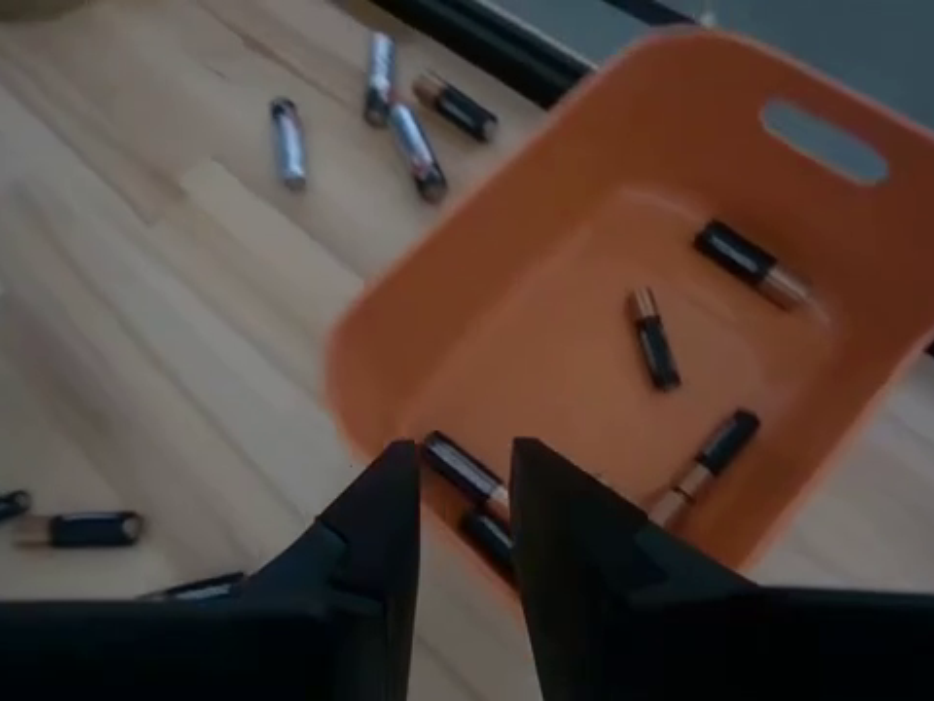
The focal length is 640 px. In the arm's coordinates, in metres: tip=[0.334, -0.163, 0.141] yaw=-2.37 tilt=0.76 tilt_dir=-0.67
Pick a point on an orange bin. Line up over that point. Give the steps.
Orange bin: pixel (676, 293)
Spot straight below the gripper: (459, 545)
Error right in the image ≈ 0.098 m
Error up in the image ≈ 0.105 m
Image right, in the arm's axes = (cos(yaw), sin(yaw)) = (cos(-2.37), sin(-2.37)) = (-0.717, -0.697)
Image up, in the arm's axes = (-sin(yaw), cos(yaw)) = (0.697, -0.717)
Move = error right * image right + error up * image up = 0.098 * (-0.717, -0.697) + 0.105 * (0.697, -0.717) = (0.003, -0.144) m
Target = tip + move = (0.334, -0.163) + (0.003, -0.144) = (0.337, -0.307) m
Distance to move = sqrt(0.003^2 + (-0.144)^2) = 0.144 m
Lined up already (within 0.02 m)? 0.144 >= 0.02, so no
